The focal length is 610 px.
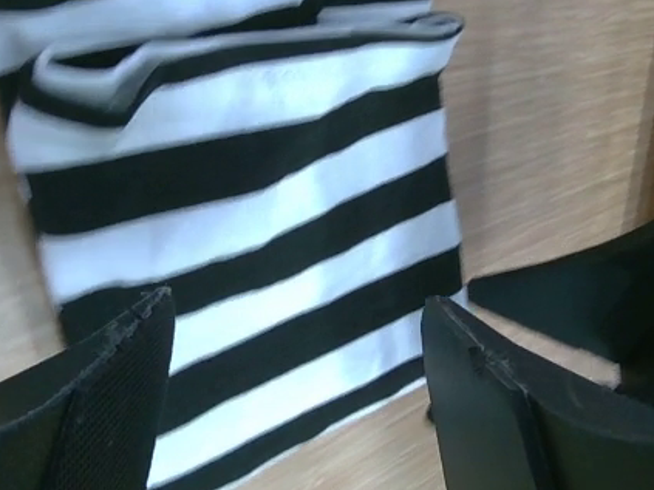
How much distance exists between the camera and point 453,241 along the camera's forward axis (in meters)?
0.262

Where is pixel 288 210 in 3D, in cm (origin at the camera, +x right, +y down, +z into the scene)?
(-1.3, -1.2, 20.9)

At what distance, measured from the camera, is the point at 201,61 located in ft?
0.563

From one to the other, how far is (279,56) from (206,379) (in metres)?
0.110

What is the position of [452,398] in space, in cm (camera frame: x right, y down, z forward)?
(2.4, 3.0, 11.9)

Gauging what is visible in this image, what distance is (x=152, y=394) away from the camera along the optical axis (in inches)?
4.90

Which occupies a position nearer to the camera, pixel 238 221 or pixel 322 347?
pixel 238 221

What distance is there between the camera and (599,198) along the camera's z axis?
0.396 m

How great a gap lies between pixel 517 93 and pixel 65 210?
227 millimetres

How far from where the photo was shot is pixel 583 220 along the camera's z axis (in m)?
0.392

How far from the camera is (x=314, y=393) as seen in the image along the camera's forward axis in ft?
0.781

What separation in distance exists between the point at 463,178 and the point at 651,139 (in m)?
0.199

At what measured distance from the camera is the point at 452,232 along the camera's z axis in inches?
10.25

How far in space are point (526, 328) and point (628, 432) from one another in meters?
0.237

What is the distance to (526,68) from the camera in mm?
303

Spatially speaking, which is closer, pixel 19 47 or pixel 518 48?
pixel 19 47

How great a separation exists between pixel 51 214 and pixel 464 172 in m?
0.198

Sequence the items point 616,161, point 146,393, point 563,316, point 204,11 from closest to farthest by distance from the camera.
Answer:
point 146,393 < point 204,11 < point 563,316 < point 616,161

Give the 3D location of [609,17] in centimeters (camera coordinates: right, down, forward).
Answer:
(15.8, -12.7, 33.5)

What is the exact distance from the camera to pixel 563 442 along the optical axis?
2.76 inches

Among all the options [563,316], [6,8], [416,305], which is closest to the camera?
[6,8]

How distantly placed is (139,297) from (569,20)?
0.259 m

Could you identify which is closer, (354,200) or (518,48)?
(354,200)
